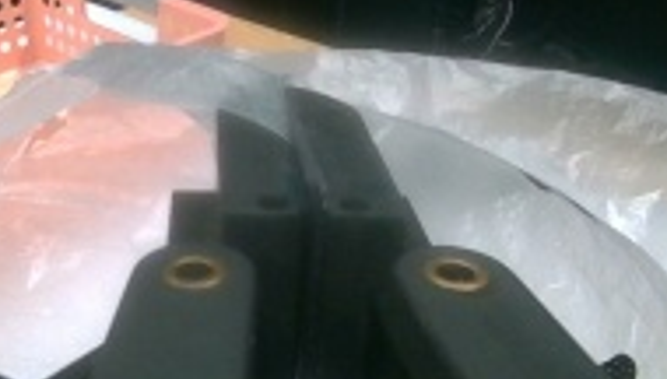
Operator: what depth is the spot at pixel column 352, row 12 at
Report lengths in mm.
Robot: around 1539 millimetres
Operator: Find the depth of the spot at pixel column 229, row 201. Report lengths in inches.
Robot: around 3.3 inches
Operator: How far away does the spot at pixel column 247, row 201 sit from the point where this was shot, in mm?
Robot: around 85 millimetres
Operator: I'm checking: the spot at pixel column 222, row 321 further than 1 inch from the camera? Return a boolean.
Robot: true
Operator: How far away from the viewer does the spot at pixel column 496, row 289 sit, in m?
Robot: around 0.075 metres
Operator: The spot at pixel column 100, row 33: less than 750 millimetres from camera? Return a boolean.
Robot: true
